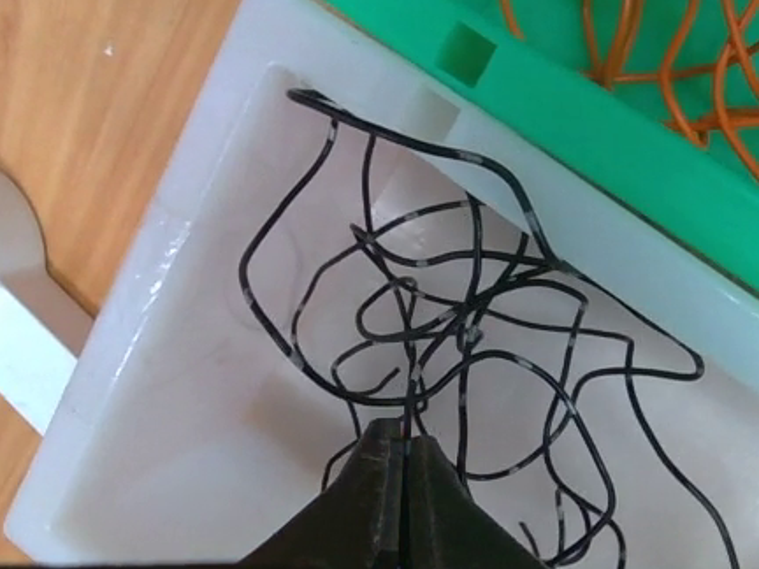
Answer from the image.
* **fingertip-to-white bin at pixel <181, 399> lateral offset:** left by 5 centimetres
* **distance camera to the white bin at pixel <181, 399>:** 16 centimetres
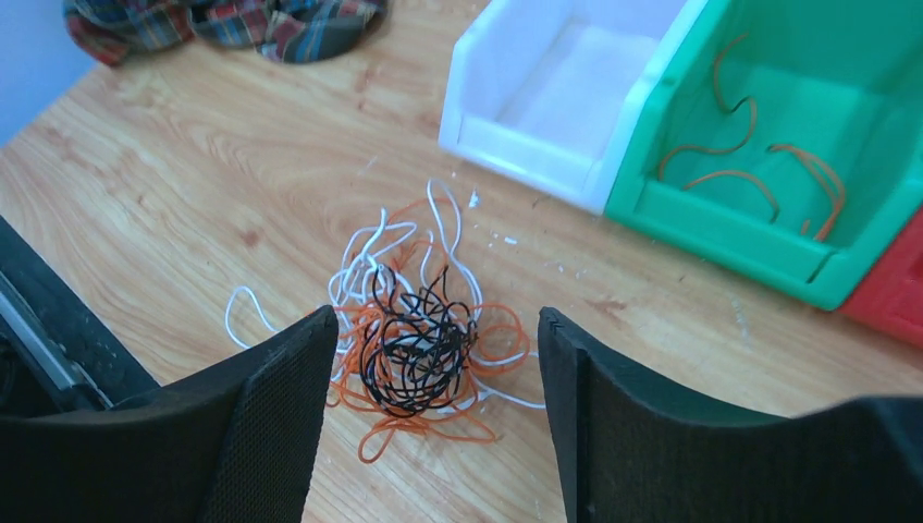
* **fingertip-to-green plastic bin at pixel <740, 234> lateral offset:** right by 15 centimetres
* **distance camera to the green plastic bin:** 24 centimetres
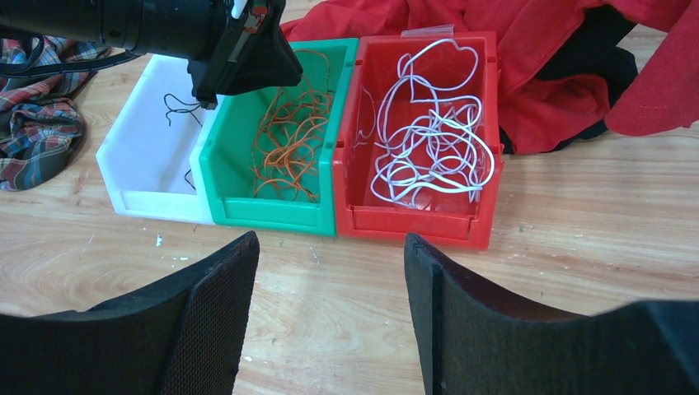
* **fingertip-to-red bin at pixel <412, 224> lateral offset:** right by 6 centimetres
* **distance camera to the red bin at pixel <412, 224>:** 28 centimetres
